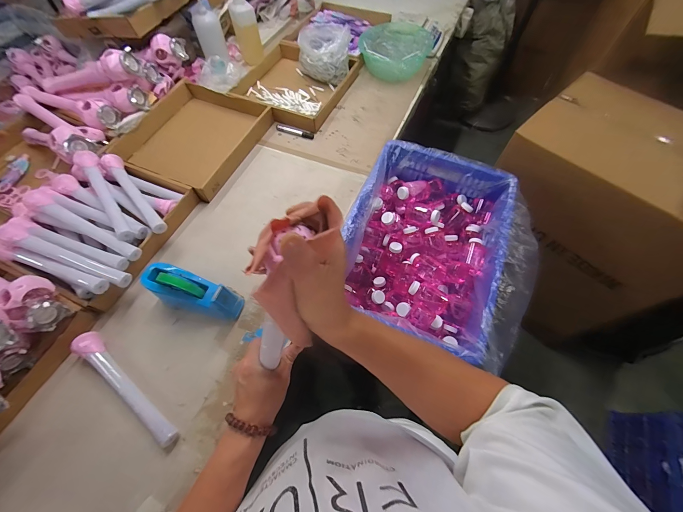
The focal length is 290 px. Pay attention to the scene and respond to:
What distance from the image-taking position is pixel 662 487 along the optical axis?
0.93 metres

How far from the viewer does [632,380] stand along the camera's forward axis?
1.35 m

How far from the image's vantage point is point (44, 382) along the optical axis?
62.1cm

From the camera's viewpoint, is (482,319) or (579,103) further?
(579,103)

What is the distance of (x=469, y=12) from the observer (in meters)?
1.42

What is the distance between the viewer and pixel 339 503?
223mm

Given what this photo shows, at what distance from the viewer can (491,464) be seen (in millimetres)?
205

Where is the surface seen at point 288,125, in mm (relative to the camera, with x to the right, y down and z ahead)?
(-187, -459, 1017)

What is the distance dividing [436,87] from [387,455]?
2212mm

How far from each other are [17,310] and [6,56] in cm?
184.7

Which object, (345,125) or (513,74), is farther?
(513,74)

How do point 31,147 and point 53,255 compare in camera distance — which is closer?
point 53,255

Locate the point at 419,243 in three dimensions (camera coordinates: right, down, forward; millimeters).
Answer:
(205, -32, 758)

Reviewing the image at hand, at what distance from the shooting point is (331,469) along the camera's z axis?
273 mm

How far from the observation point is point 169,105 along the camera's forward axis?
1.03 metres

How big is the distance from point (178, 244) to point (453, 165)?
77.4cm

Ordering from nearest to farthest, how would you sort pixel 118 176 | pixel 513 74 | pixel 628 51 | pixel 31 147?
1. pixel 118 176
2. pixel 31 147
3. pixel 628 51
4. pixel 513 74

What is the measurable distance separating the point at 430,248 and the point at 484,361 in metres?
0.30

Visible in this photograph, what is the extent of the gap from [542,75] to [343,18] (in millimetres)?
1482

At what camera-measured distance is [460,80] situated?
1.94m

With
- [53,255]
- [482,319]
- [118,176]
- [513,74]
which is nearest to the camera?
[482,319]

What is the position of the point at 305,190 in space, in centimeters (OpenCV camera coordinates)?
(-10.2, -18.5, 81.5)

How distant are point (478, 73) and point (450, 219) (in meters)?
1.67
